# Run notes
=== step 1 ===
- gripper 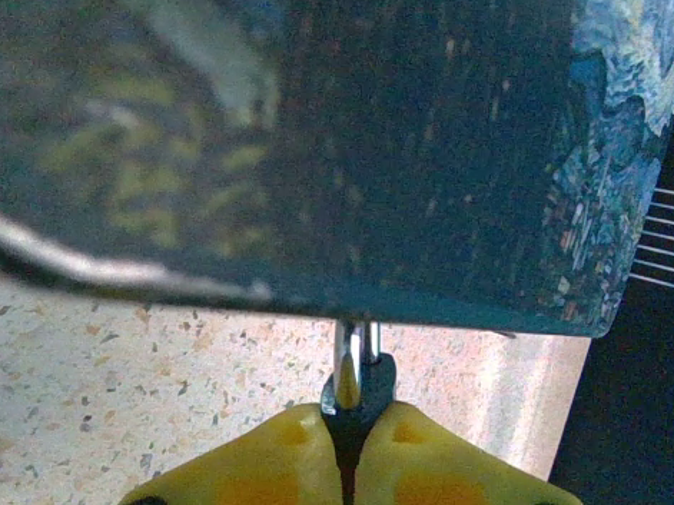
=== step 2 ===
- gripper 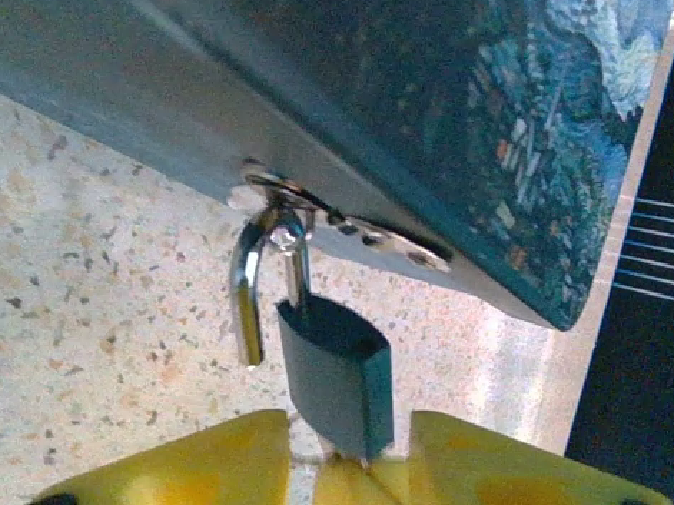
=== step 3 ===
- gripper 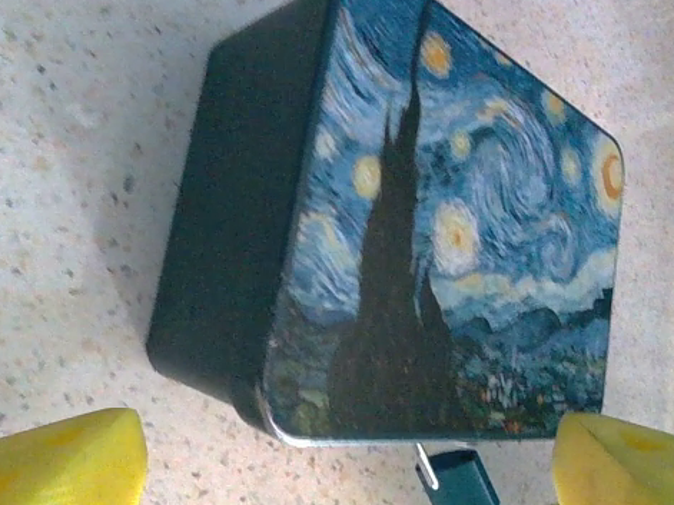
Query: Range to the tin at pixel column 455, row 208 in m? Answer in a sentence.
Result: The tin at pixel column 455, row 208 lies at roughly 0.169 m from the camera.
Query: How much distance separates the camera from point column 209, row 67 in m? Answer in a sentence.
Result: Point column 209, row 67 has a depth from the camera of 0.193 m.
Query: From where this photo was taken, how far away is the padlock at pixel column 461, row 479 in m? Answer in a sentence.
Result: In camera coordinates, the padlock at pixel column 461, row 479 has a depth of 0.209 m.
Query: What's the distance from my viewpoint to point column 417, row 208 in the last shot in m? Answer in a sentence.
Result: From where the picture was taken, point column 417, row 208 in the last shot is about 0.158 m away.
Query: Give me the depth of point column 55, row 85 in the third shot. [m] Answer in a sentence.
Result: The z-distance from the camera to point column 55, row 85 in the third shot is 0.165 m.
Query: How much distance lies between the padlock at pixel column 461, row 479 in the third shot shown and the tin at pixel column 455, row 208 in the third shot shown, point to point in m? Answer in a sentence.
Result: The Euclidean distance from the padlock at pixel column 461, row 479 in the third shot shown to the tin at pixel column 455, row 208 in the third shot shown measures 0.107 m.
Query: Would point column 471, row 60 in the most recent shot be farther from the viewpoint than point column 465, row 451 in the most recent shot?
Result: No
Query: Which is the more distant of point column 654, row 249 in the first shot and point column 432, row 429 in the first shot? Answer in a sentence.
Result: Between point column 432, row 429 in the first shot and point column 654, row 249 in the first shot, the one that lies farther from the camera is point column 654, row 249 in the first shot.
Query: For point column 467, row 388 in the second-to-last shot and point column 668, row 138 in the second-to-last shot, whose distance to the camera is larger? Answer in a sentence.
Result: When point column 467, row 388 in the second-to-last shot and point column 668, row 138 in the second-to-last shot are compared by camera distance, the farther is point column 668, row 138 in the second-to-last shot.
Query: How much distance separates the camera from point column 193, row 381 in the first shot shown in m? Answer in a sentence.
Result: From where the picture was taken, point column 193, row 381 in the first shot shown is about 0.136 m away.
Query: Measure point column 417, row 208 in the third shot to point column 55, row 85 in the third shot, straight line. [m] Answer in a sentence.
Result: In the real scene, point column 417, row 208 in the third shot and point column 55, row 85 in the third shot are separated by 0.114 m, point to point.
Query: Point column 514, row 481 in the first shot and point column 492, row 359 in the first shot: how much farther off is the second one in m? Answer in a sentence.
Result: Behind point column 514, row 481 in the first shot, at a greater camera distance, sits point column 492, row 359 in the first shot, by 0.266 m.
